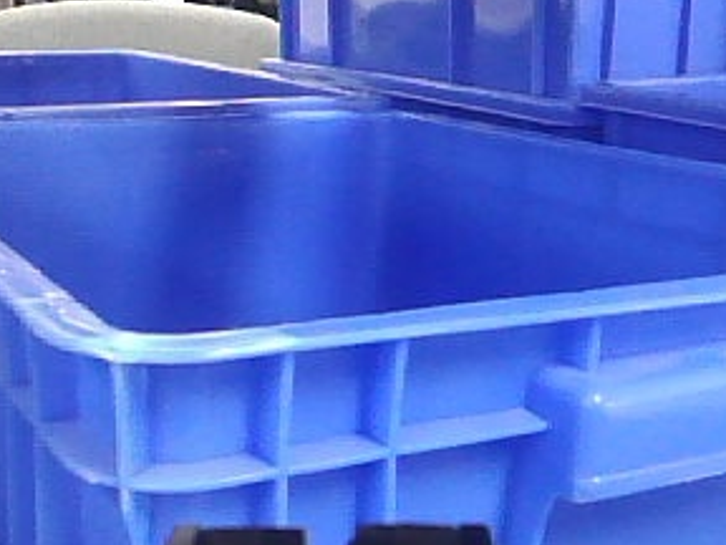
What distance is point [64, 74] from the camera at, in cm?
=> 106 cm.
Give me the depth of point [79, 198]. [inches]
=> 25 in.
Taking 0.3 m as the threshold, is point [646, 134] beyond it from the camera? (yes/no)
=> Yes.
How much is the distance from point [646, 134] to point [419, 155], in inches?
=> 6 in.
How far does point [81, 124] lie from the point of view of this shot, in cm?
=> 63 cm.
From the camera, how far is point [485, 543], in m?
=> 0.12 m.
